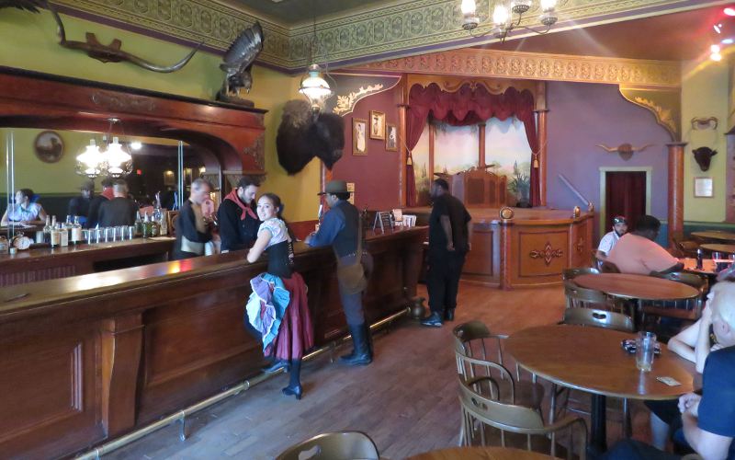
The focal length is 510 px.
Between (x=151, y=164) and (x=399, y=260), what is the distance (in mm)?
3060

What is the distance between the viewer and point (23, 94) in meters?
4.06

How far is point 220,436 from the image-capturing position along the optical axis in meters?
3.20

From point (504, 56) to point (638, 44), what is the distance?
83.8 inches

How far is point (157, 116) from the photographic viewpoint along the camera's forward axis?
5.04 meters

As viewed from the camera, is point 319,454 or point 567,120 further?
point 567,120

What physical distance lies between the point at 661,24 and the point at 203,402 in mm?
7737

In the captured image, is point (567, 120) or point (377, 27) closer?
point (377, 27)

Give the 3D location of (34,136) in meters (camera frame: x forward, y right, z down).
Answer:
(4.74, -3.09, -0.87)

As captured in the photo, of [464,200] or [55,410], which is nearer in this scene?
[55,410]

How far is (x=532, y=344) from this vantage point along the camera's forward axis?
107 inches

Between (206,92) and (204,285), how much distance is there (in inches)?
123

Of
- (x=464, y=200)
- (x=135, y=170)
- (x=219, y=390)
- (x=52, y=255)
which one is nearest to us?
(x=219, y=390)

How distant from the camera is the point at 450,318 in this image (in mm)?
5898

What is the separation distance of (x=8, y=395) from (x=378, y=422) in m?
2.11

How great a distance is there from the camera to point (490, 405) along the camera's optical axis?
6.42 ft

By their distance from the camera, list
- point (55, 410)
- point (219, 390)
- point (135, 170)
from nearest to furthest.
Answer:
point (55, 410), point (219, 390), point (135, 170)

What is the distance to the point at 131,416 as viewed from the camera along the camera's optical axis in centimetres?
309

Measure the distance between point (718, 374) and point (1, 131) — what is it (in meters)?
5.33

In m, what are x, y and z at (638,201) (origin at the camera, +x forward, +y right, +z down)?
(10.64, 5.66, -0.58)

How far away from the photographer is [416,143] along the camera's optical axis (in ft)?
34.2

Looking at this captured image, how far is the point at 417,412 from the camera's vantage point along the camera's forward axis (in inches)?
140

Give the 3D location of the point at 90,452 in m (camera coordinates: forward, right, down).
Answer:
(2.85, -1.54, 1.24)
